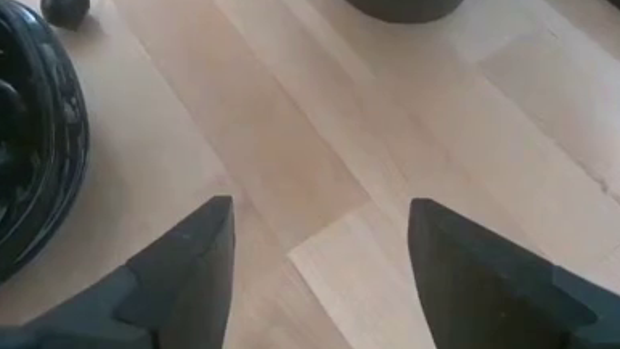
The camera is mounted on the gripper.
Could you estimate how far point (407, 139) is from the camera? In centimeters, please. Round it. 26 cm
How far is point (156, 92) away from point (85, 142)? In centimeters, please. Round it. 7 cm
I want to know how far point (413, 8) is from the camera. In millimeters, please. 281 mm
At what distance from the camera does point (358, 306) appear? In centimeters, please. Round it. 22 cm
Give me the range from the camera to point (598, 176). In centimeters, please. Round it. 26 cm
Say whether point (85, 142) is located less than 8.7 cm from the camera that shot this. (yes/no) no
